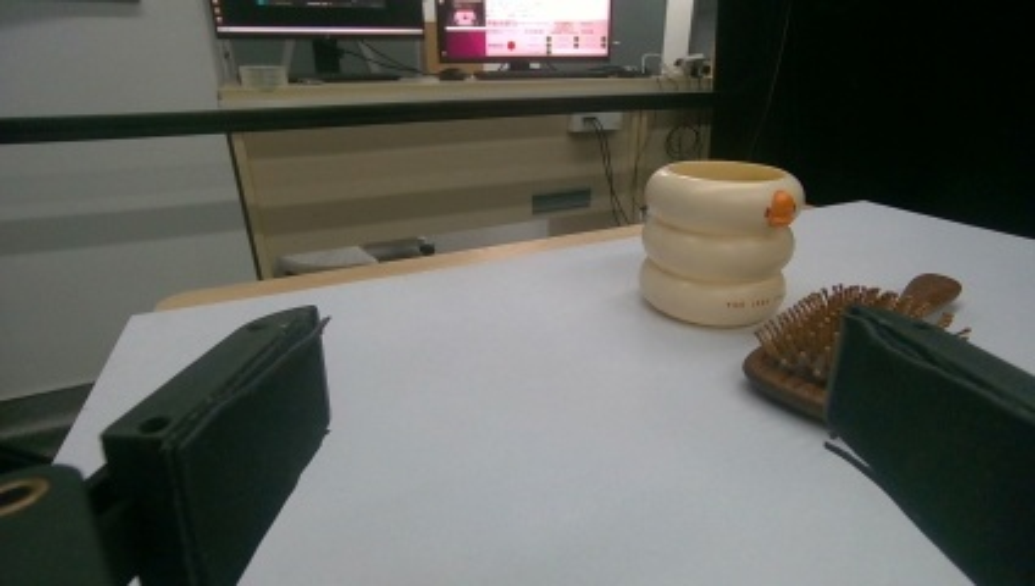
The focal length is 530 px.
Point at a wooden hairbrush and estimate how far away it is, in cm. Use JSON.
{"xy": [789, 362], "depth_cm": 27.7}
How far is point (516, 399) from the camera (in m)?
0.291
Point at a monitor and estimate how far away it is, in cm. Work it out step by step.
Location: (518, 32)
Edge pixels: (438, 34), (609, 34)
Size in the image = 609 - 438 = 171 px
True size ≈ 60.1 cm
Distance = focal length × true size / size in the image = 530 × 60.1 / 171 = 186.3 cm
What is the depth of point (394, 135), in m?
1.421
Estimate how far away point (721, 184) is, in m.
0.329
